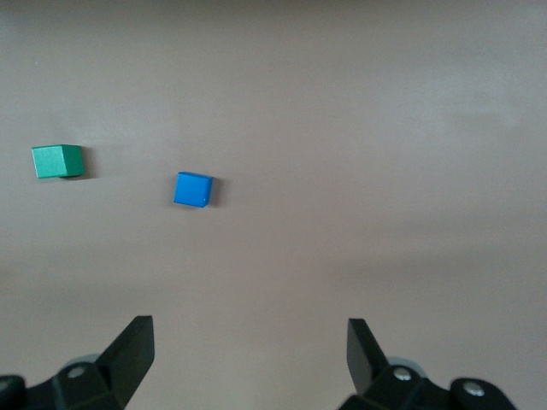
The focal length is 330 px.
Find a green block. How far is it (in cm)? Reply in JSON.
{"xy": [54, 160], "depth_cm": 51.2}
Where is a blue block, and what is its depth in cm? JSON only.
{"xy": [192, 191], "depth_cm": 52.4}
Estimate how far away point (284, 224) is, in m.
0.580
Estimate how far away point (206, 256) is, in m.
0.586
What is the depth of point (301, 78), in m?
0.547
